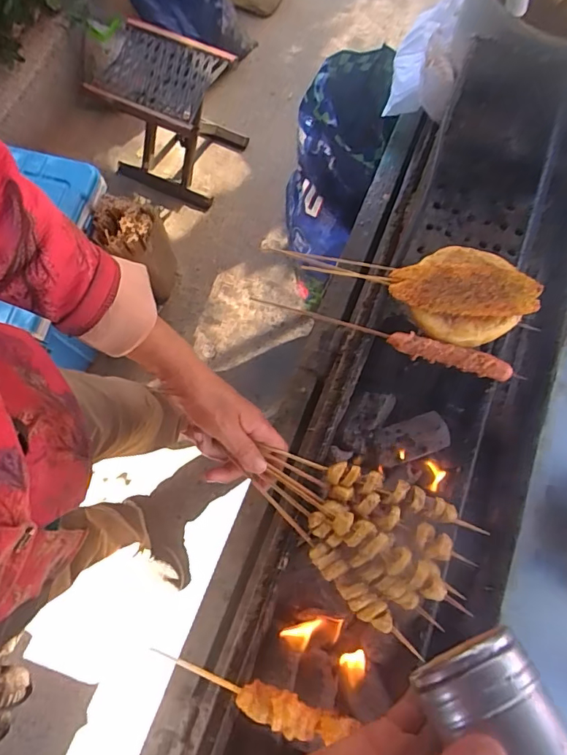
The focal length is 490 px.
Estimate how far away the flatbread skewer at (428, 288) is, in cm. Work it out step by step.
Endpoints: (264, 246), (521, 318)
True size ≈ 28.2 cm
Size in pixels = sqrt((521 - 264)^2 + (318 - 246)^2) = 267 px
Depth = focal length * true size / size in pixels = 490 * 28.2 / 267 = 51.8 cm
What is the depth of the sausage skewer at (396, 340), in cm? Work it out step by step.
Endpoints: (250, 300), (521, 375)
True size ≈ 28.9 cm
Size in pixels = sqrt((521 - 250)^2 + (375 - 300)^2) = 281 px
Depth = focal length * true size / size in pixels = 490 * 28.9 / 281 = 50.4 cm
